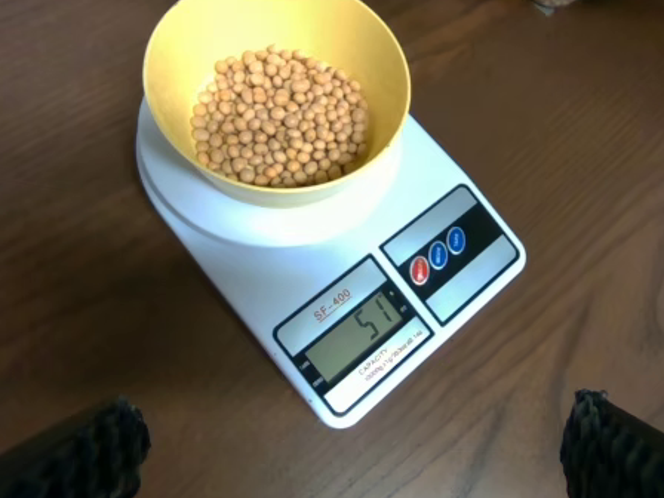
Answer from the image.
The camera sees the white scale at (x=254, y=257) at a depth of 0.255 m.
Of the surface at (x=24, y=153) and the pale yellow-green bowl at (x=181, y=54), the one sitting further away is the surface at (x=24, y=153).
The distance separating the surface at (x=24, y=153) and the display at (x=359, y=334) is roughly 0.219 m.
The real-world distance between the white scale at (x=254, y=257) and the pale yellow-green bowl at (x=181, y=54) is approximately 0.104 m.
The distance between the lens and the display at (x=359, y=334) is 0.249 m.
